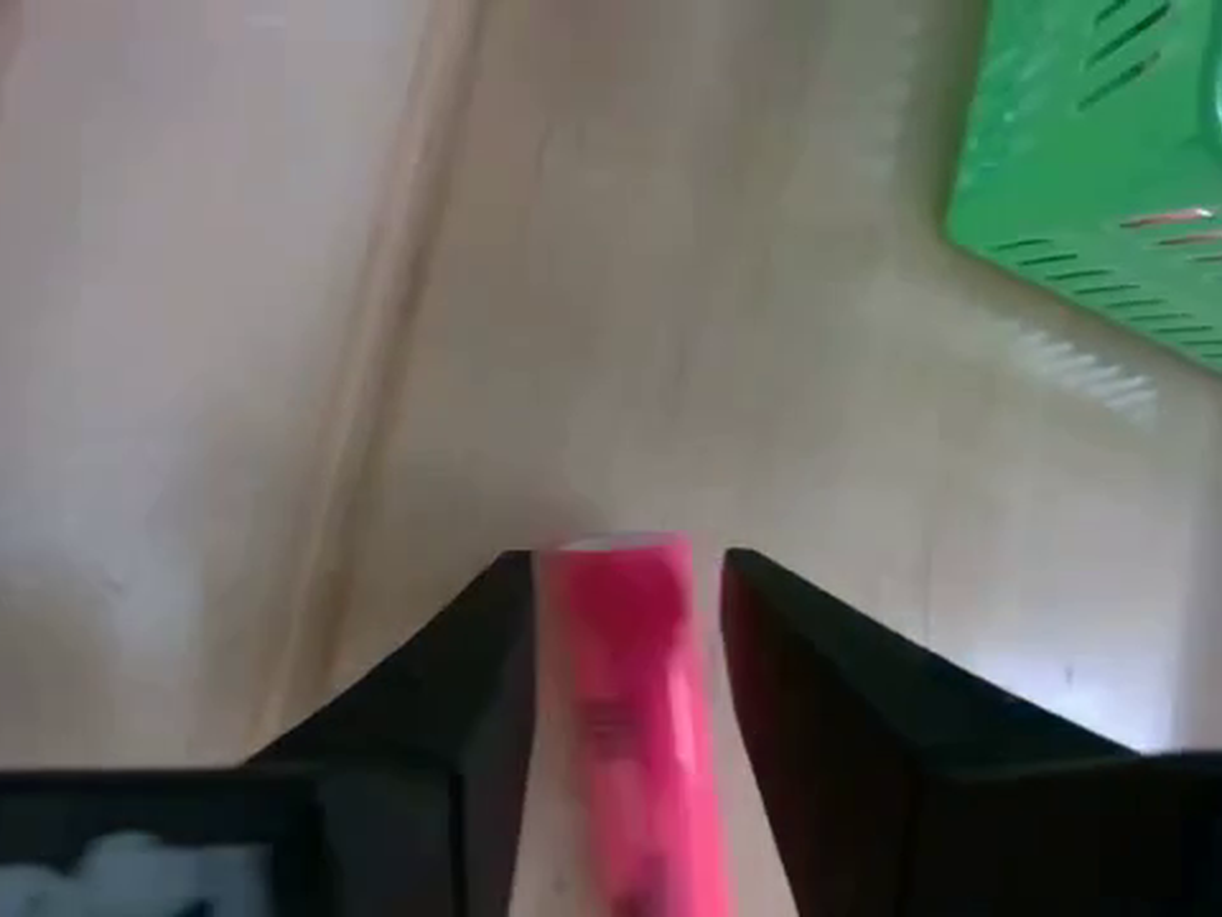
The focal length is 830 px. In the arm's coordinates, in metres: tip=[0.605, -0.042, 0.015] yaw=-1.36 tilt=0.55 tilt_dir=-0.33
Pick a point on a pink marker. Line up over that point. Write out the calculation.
Pink marker: at (617, 589)
Spot straight below the gripper: (646, 591)
Gap right in the picture ~ -0.003 m
Gap up in the picture ~ 0.000 m
Picture right, in the arm's axes = (cos(yaw), sin(yaw)) = (cos(-1.36), sin(-1.36)) = (0.209, -0.978)
Picture up, in the arm's axes = (-sin(yaw), cos(yaw)) = (0.978, 0.209)
Move = gap right * picture right + gap up * picture up = -0.003 * (0.209, -0.978) + 0.000 * (0.978, 0.209) = (-0.001, 0.003) m
Goal = tip + move = (0.605, -0.042) + (-0.001, 0.003) = (0.604, -0.039) m
Length of the move = sqrt((-0.001)**2 + 0.003**2) = 0.003 m
Lined up before the move (within 0.02 m)? 0.003 < 0.02, so yes
